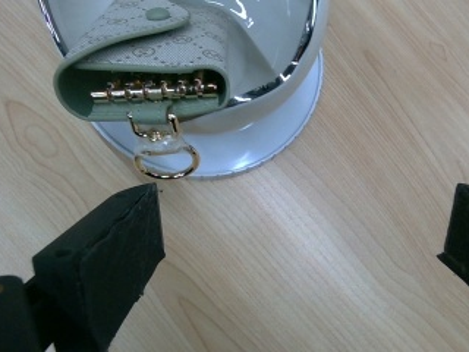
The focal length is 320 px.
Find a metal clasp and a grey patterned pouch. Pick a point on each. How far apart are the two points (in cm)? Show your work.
Metal clasp: pixel (161, 143), depth ≈ 12.8 cm
Grey patterned pouch: pixel (141, 69), depth ≈ 11.9 cm
Offset across the image ≈ 2.7 cm
Depth offset = 12.8 − 11.9 = 0.9 cm
Straight-line distance = √(offset across the image² + depth offset²) = √(2.7² + 0.9²) = 2.8 cm
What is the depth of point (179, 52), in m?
0.128
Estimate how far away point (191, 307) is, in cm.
20.4
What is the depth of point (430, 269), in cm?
24.0
